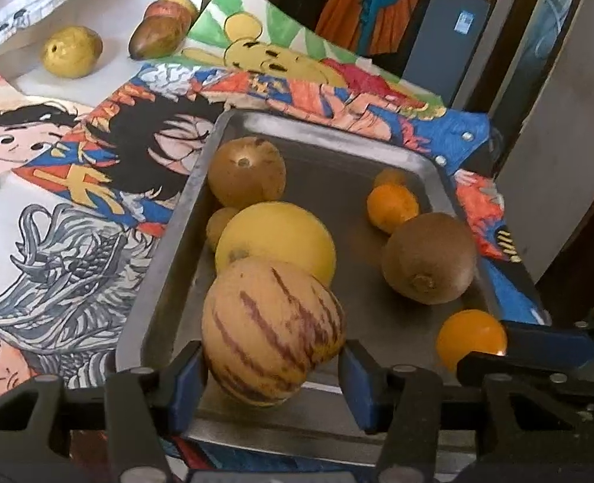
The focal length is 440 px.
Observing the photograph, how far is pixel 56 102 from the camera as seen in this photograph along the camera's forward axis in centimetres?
32.7

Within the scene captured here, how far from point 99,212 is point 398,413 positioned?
0.693ft

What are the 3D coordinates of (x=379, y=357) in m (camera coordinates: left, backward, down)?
(-0.044, -0.222, 0.060)

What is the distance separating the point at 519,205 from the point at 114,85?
1.432 meters

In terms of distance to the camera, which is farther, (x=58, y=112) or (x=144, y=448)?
(x=58, y=112)

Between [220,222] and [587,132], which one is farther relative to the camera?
[587,132]

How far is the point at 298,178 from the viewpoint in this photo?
33.2 centimetres

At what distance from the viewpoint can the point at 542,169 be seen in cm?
132.9

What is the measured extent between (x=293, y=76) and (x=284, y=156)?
22.9cm

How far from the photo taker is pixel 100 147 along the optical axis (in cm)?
29.3

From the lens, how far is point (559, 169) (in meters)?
1.206

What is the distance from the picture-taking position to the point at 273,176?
266 mm

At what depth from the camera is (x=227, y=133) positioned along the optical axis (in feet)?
1.151

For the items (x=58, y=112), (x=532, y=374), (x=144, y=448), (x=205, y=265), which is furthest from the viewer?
(x=58, y=112)

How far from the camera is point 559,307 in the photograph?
0.927m

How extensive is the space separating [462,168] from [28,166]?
37.8 cm

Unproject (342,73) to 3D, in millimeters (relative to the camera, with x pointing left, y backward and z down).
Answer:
(-66, -589, -237)

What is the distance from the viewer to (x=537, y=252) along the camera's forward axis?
3.950 ft

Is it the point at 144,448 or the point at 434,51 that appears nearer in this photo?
the point at 144,448

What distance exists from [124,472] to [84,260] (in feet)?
0.568

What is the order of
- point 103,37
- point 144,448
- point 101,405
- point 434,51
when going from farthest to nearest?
point 434,51 → point 103,37 → point 101,405 → point 144,448

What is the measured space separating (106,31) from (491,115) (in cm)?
227.2

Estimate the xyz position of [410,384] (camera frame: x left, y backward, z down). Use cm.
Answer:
(-2.6, -9.5, 3.3)
